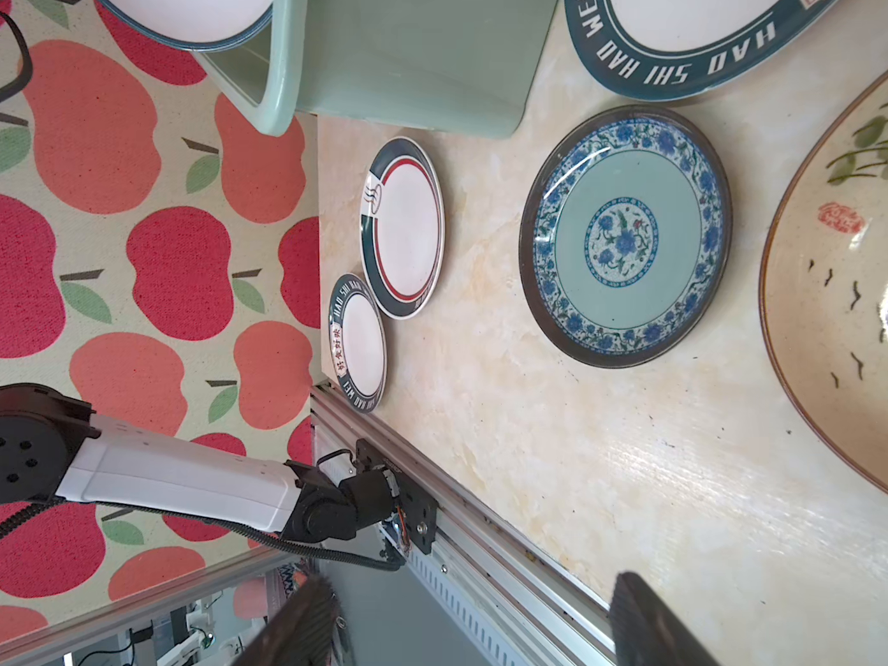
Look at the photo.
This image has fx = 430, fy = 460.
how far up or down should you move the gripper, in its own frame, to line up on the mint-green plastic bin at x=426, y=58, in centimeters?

up 12.1 cm

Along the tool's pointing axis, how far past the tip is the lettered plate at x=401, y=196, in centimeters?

44.3 cm

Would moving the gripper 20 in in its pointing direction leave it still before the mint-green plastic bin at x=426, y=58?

no

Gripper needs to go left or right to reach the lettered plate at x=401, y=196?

left

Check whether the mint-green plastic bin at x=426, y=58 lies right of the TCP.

no

